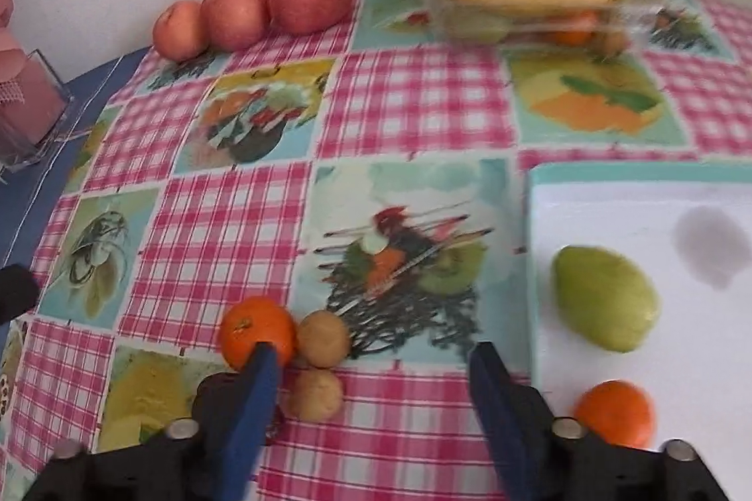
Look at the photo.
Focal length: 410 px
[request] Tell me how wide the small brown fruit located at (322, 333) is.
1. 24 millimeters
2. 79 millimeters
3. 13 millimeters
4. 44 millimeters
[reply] 1
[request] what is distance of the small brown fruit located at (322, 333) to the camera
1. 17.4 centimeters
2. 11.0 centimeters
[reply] 1
